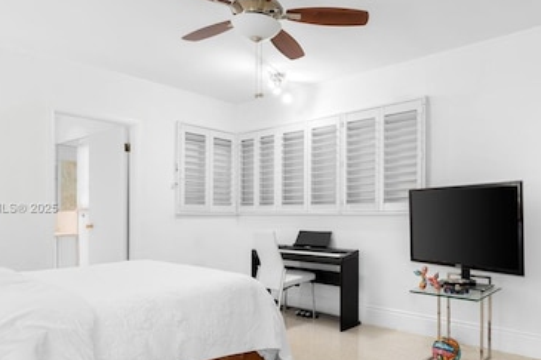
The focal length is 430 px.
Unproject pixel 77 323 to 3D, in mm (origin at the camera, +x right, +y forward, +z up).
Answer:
(-834, 2035, -644)

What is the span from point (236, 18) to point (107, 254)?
3305mm

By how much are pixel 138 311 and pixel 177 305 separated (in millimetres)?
209

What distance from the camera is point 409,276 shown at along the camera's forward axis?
381cm

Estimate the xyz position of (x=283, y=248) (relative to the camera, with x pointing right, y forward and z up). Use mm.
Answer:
(164, 4625, -741)

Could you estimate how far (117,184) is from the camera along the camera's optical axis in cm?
498

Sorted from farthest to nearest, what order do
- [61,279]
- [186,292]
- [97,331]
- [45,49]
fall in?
[45,49] > [61,279] > [186,292] > [97,331]

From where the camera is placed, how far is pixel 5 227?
4.03 m

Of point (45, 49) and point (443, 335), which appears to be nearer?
point (443, 335)

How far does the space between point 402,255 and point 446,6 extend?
7.07ft

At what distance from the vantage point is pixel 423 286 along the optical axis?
3038 millimetres

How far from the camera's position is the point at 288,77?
4650 mm

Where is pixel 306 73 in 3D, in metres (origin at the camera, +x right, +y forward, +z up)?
(0.39, 4.44, 1.07)

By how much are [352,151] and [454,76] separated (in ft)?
4.06

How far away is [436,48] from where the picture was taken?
363cm

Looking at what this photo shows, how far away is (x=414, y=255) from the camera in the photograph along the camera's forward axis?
342 centimetres

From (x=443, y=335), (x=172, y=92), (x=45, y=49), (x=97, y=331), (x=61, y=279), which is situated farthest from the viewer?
(x=172, y=92)

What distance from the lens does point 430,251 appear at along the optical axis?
10.8 feet

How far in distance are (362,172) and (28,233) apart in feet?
10.0

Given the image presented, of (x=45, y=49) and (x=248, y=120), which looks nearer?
(x=45, y=49)

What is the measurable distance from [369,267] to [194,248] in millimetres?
2166

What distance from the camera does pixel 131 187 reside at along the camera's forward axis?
4925 mm

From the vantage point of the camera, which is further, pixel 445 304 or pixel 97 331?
pixel 445 304
